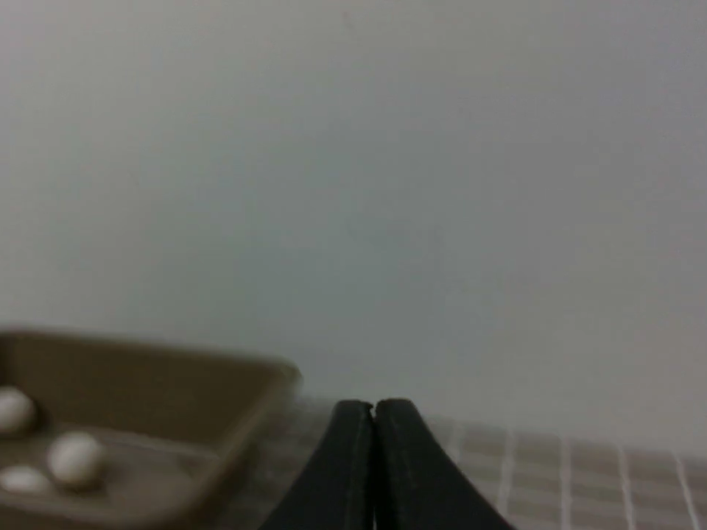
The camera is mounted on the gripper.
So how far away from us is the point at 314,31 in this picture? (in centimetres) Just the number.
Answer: 54
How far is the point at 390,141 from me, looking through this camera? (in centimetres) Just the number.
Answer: 55
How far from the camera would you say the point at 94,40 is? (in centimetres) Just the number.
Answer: 58
